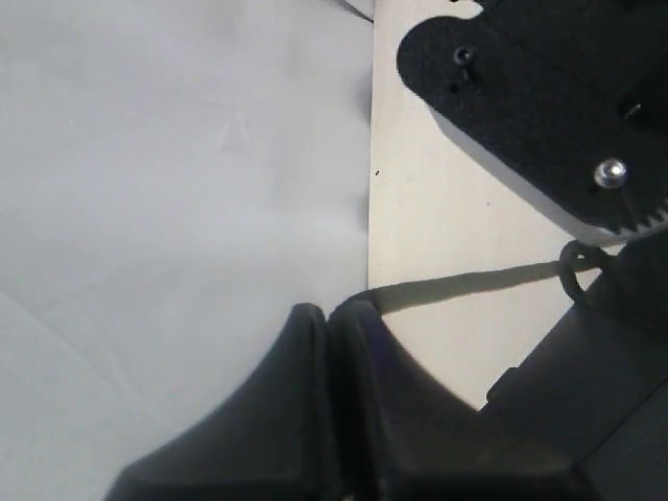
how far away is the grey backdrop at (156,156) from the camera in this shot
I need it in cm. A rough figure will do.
48
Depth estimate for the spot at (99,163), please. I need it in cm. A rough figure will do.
44
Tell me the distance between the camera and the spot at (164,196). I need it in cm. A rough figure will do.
47
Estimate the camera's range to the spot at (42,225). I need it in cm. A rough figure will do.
39
